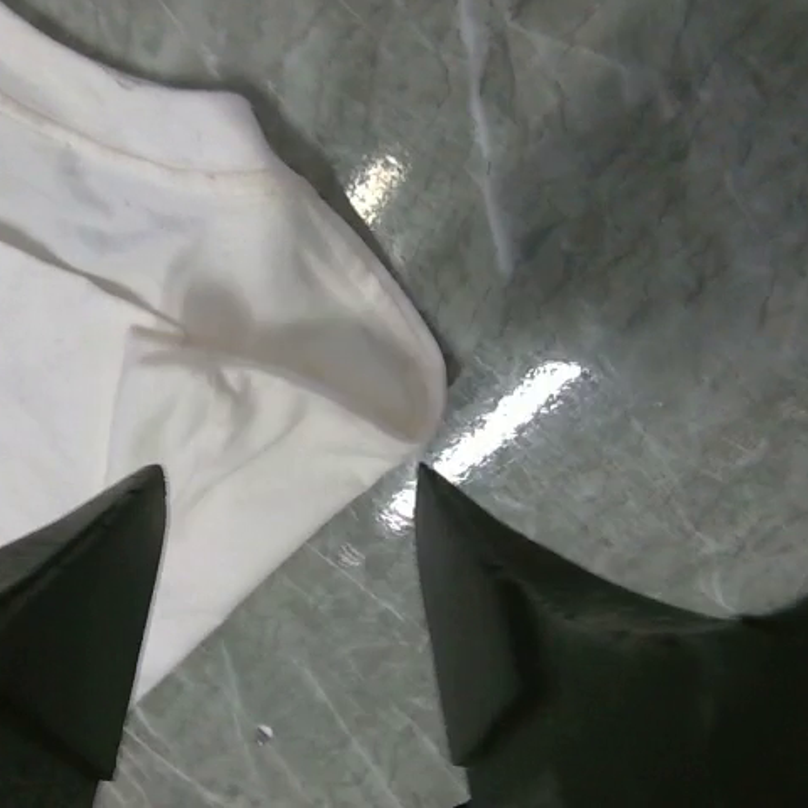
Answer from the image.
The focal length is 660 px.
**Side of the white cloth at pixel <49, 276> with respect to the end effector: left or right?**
That's left.

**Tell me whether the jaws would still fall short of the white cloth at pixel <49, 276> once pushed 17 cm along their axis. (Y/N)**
N

